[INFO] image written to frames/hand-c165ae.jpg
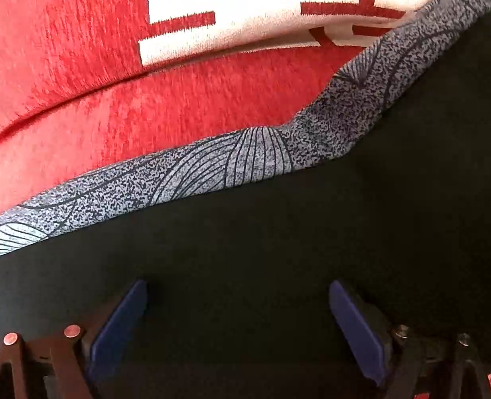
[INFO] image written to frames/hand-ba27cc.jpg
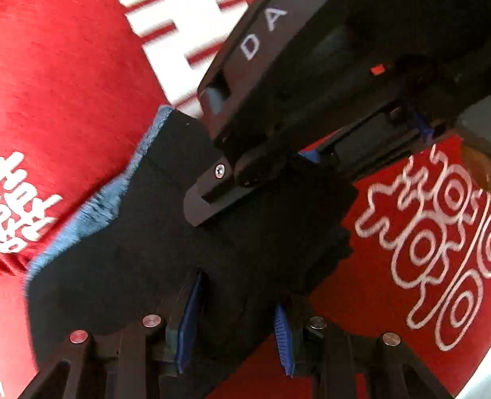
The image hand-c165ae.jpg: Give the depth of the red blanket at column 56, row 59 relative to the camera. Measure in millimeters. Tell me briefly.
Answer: Somewhere near 118 mm.
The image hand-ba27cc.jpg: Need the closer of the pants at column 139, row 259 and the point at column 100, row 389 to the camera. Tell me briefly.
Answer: It looks like the point at column 100, row 389 is nearer.
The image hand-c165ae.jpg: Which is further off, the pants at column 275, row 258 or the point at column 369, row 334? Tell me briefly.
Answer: Probably the pants at column 275, row 258.
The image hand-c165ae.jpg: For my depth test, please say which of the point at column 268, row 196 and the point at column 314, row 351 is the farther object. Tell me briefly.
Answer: The point at column 268, row 196 is the more distant one.
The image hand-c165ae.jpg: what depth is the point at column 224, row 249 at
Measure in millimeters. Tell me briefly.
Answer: It's about 108 mm away.
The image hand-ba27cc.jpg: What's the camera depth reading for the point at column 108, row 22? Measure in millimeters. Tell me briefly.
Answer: Roughly 207 mm.
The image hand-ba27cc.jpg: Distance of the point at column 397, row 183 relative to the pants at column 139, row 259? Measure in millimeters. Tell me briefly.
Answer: Roughly 242 mm in a straight line.
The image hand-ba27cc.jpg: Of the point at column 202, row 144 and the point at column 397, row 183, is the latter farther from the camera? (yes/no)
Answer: Yes
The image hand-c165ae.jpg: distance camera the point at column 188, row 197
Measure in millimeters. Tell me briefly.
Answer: Roughly 118 mm.
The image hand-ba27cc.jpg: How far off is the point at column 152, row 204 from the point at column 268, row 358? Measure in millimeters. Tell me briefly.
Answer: It comes to 150 mm.
